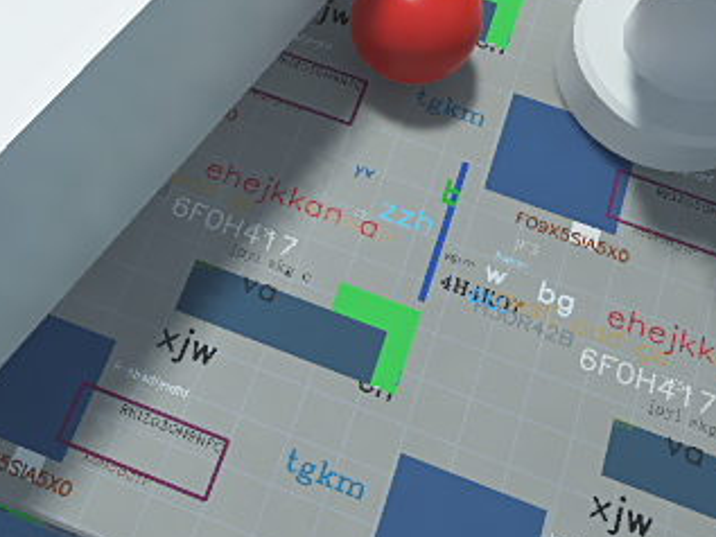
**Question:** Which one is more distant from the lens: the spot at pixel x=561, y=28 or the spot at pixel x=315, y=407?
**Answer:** The spot at pixel x=561, y=28 is the farther one.

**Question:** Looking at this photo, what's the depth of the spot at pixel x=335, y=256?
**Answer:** Roughly 552 mm from the viewpoint.

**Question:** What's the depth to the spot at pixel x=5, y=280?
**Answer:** I'd estimate 434 mm.

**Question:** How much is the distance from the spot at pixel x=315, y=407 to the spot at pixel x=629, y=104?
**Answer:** Straight line: 226 mm.

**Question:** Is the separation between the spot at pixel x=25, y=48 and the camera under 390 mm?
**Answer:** No.

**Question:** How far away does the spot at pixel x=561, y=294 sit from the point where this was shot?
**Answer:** It's 567 mm away.

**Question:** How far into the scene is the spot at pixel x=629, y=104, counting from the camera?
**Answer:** It's about 577 mm away.

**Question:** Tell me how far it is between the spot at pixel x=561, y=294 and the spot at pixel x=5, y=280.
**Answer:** roughly 280 mm

